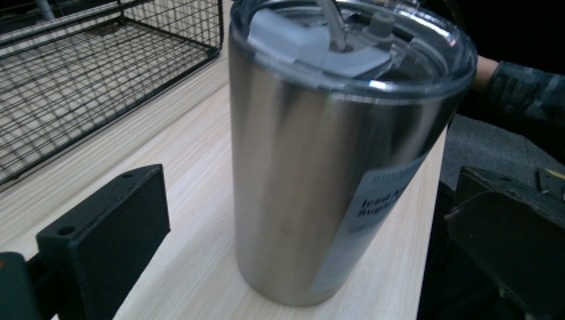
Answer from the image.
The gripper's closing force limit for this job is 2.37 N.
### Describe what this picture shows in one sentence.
A metal tumbler with a clear lid and a straw stands on a pale wood-grain surface between two dark gripper fingers, with a wire basket behind it.

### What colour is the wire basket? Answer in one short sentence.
The wire basket is black.

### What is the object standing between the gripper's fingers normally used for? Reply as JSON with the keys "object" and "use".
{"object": "tumbler", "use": "holding drinks"}

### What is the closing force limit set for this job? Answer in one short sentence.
The closing force limit is 2.37 N.

### Does the surface at column 413, row 302 lie farther from the camera than the tumbler at pixel column 313, row 166?
Yes

